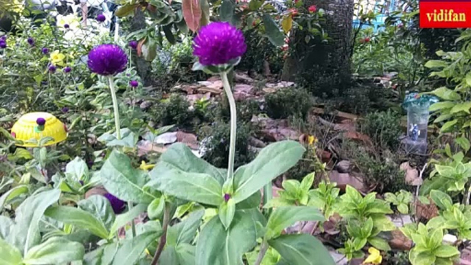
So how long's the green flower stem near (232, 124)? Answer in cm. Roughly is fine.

The true length of the green flower stem near (232, 124), not its pixel size, is 8 cm.

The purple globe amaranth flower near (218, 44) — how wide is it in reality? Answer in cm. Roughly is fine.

For the purple globe amaranth flower near (218, 44), the width is 4 cm.

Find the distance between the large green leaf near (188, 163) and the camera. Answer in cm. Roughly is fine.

The distance between the lens and the large green leaf near (188, 163) is 52 cm.

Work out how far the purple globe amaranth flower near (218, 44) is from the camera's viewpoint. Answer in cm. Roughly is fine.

Along the camera's viewing axis, the purple globe amaranth flower near (218, 44) is 45 cm out.

